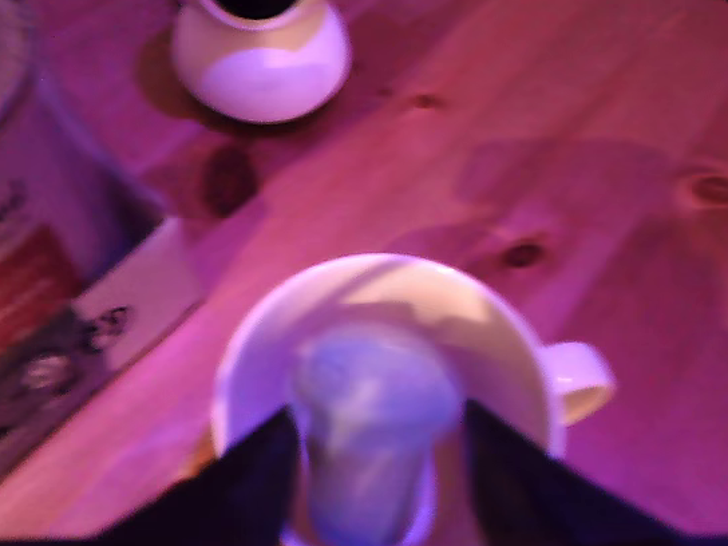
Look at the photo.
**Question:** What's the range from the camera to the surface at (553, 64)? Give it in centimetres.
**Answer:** 33.5 cm

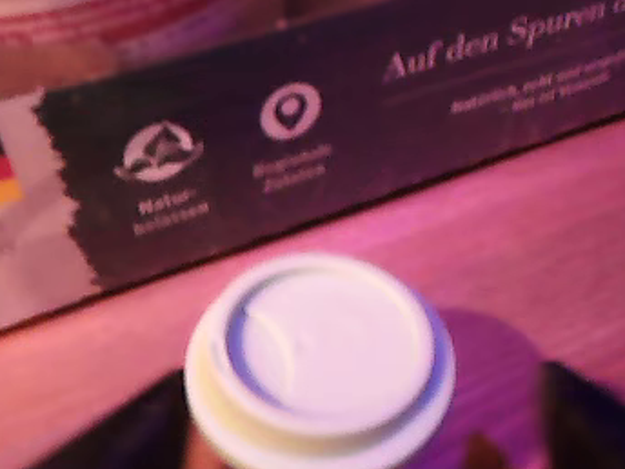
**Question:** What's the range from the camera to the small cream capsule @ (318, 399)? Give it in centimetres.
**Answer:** 10.6 cm

